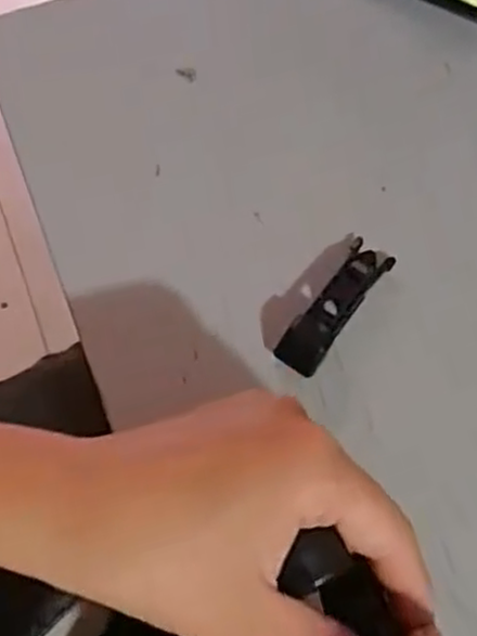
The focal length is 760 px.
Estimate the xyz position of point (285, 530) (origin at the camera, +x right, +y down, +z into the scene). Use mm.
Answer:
(13, 58, 218)

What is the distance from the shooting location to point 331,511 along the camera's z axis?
0.727 ft

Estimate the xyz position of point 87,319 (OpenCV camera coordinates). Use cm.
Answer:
(-6.4, 0.0, 32.3)

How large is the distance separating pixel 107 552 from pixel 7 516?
0.100ft

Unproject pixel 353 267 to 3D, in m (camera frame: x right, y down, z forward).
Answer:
(0.049, -0.022, 0.323)

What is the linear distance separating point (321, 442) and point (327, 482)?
0.011 m

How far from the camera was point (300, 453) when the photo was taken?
222mm

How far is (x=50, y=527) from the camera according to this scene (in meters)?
0.217

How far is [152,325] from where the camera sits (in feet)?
1.049

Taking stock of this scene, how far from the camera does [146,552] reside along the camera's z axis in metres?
0.215

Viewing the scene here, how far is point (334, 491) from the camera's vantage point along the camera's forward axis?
0.221 m

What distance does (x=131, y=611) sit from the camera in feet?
0.720

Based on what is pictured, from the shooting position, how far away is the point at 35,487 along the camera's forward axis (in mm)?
221

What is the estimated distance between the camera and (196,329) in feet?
1.041
